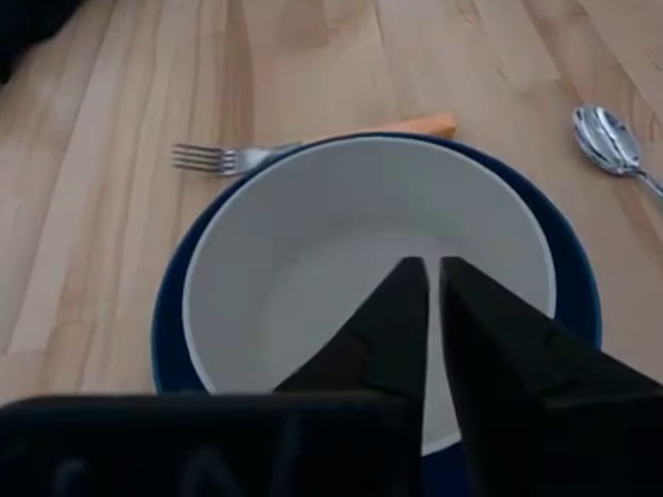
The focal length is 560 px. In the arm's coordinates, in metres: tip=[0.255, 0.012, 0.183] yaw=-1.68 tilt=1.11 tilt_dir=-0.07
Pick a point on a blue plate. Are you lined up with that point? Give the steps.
Blue plate: pixel (578, 299)
Where the gripper would land, going straight down: below the image
Error right in the image ≈ 0.061 m
Error up in the image ≈ 0.068 m
Image right, in the arm's axes = (cos(yaw), sin(yaw)) = (cos(-1.68), sin(-1.68)) = (-0.109, -0.994)
Image up, in the arm's axes = (-sin(yaw), cos(yaw)) = (0.994, -0.109)
Move = error right * image right + error up * image up = 0.061 * (-0.109, -0.994) + 0.068 * (0.994, -0.109) = (0.061, -0.068) m
New position = tip + move = (0.255, 0.012) + (0.061, -0.068) = (0.316, -0.056) m
Distance to move = sqrt(0.061^2 + (-0.068)^2) = 0.091 m
Lined up (within 0.02 m)? 0.091 >= 0.02, so no
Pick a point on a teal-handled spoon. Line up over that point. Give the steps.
Teal-handled spoon: pixel (605, 137)
Where the gripper would land, going straight down: below the image
Error right in the image ≈ 0.120 m
Error up in the image ≈ 0.217 m
Image right, in the arm's axes = (cos(yaw), sin(yaw)) = (cos(-1.68), sin(-1.68)) = (-0.109, -0.994)
Image up, in the arm's axes = (-sin(yaw), cos(yaw)) = (0.994, -0.109)
Move = error right * image right + error up * image up = 0.120 * (-0.109, -0.994) + 0.217 * (0.994, -0.109) = (0.203, -0.143) m
New position = tip + move = (0.255, 0.012) + (0.203, -0.143) = (0.458, -0.131) m
Distance to move = sqrt(0.203^2 + (-0.143)^2) = 0.248 m
Already lined up (within 0.02 m)? 0.248 >= 0.02, so no
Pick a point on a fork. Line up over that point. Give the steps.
Fork: pixel (223, 161)
Where the gripper would land, going straight down: below the image
Error right in the image ≈ -0.140 m
Error up in the image ≈ 0.224 m
Image right, in the arm's axes = (cos(yaw), sin(yaw)) = (cos(-1.68), sin(-1.68)) = (-0.109, -0.994)
Image up, in the arm's axes = (-sin(yaw), cos(yaw)) = (0.994, -0.109)
Move = error right * image right + error up * image up = -0.140 * (-0.109, -0.994) + 0.224 * (0.994, -0.109) = (0.238, 0.115) m
New position = tip + move = (0.255, 0.012) + (0.238, 0.115) = (0.493, 0.127) m
Distance to move = sqrt(0.238^2 + 0.115^2) = 0.264 m
Already lined up (within 0.02 m)? 0.264 >= 0.02, so no
